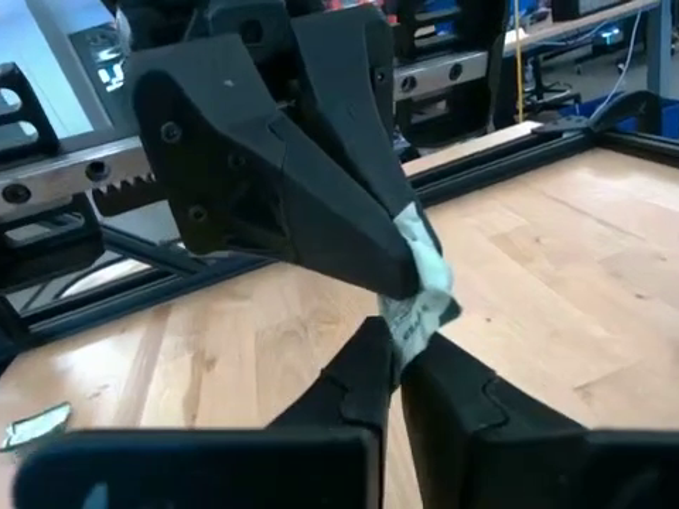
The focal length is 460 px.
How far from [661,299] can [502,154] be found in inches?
12.35

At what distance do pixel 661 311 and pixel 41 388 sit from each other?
1.669 ft

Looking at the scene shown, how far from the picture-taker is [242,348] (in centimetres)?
38.8

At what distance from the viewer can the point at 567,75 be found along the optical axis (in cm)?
350.8

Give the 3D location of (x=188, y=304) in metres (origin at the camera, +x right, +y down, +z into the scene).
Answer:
(-0.160, 0.053, 0.488)

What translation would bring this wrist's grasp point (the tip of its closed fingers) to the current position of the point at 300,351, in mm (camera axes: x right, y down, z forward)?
(-42, 57, 254)

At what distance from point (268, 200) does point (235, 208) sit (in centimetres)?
1.6

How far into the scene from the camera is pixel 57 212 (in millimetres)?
136

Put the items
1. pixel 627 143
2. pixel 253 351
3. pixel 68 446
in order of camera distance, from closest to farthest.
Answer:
pixel 68 446, pixel 253 351, pixel 627 143

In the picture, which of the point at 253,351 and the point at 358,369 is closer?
the point at 358,369

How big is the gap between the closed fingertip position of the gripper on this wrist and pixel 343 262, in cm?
2.3

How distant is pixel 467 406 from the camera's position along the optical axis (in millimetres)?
64

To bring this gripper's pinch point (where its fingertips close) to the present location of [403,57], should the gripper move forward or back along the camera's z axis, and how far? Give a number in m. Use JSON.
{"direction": "forward", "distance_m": 0.051}

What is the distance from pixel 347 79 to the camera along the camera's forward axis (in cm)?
10.3

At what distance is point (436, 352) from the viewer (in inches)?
3.32

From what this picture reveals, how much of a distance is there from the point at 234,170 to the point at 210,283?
0.426 metres

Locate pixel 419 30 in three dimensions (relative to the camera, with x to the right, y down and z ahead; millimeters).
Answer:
(28, -78, 158)

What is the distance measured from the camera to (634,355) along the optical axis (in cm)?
26.5

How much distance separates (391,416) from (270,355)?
126mm

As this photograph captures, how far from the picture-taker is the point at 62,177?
0.422ft

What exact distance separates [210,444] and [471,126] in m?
0.164

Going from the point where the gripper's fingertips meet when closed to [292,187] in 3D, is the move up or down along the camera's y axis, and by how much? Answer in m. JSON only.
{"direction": "up", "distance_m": 0.032}

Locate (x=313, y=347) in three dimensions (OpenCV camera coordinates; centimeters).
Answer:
(-2.1, 7.3, 36.2)

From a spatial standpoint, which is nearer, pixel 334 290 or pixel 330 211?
pixel 330 211

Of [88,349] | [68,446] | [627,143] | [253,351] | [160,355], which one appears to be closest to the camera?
[68,446]

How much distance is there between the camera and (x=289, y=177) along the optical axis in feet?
0.296

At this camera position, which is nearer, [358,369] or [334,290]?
[358,369]
